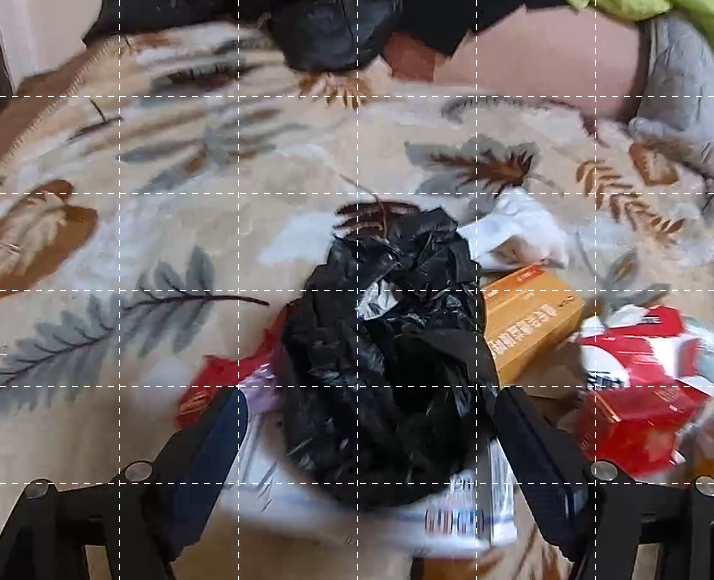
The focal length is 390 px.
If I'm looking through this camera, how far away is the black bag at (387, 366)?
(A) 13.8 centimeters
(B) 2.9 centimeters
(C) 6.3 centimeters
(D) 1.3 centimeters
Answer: (A) 13.8 centimeters
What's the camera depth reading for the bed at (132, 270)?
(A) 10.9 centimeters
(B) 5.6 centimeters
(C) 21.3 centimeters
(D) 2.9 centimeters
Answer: (C) 21.3 centimeters
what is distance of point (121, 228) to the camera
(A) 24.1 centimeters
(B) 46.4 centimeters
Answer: (A) 24.1 centimeters
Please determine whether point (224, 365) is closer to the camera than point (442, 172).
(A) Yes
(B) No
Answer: (A) Yes
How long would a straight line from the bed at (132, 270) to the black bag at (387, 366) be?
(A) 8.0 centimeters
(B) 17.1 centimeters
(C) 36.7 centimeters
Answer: (B) 17.1 centimeters
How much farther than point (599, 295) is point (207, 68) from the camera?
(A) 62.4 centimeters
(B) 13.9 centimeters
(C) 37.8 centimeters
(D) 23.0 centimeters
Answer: (B) 13.9 centimeters
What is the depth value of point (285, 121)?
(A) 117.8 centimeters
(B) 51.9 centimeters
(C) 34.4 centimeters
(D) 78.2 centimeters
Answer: (C) 34.4 centimeters
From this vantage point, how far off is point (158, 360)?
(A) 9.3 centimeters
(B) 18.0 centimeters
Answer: (B) 18.0 centimeters
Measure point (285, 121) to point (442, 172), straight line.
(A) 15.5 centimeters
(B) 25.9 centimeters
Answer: (A) 15.5 centimeters
